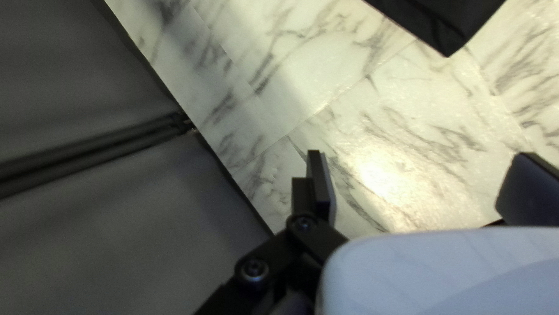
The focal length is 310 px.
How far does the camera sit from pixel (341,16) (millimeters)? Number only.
492
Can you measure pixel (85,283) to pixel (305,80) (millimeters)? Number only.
436
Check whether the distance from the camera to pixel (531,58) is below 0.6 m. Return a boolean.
True
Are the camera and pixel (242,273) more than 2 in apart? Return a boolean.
True
